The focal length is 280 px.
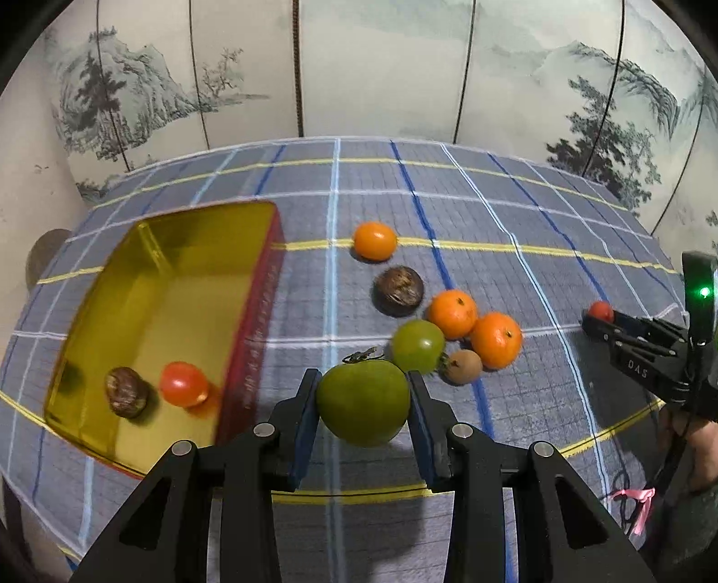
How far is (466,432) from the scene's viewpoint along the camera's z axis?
2.77 inches

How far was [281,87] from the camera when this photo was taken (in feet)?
2.192

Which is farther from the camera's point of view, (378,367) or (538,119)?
(538,119)

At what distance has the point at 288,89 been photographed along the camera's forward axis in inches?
26.35

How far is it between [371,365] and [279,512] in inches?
4.55

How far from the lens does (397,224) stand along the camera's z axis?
0.976 feet

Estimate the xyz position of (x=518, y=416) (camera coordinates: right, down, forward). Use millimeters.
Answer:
(113, 88, 160)

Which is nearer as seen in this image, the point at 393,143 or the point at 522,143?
the point at 393,143

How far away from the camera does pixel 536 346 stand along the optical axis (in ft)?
0.653

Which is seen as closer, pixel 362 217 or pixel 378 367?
pixel 378 367

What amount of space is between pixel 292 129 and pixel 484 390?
890 mm

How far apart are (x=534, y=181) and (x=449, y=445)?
538 millimetres

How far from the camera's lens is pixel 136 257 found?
0.757 ft

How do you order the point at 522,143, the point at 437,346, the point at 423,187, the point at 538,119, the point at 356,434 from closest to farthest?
1. the point at 356,434
2. the point at 437,346
3. the point at 423,187
4. the point at 538,119
5. the point at 522,143

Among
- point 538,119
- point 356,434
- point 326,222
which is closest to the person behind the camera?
point 356,434

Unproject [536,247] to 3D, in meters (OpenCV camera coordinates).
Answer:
(0.214, -0.056, 0.287)

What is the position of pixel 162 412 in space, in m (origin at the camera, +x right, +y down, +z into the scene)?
(-0.145, 0.087, 0.153)

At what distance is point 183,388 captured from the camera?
14.5 cm

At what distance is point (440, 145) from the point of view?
0.497m

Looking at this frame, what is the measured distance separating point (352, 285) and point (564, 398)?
204mm

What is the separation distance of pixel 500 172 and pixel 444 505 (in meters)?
0.507

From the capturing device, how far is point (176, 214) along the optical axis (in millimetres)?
237

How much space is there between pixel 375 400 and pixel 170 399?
14.3cm
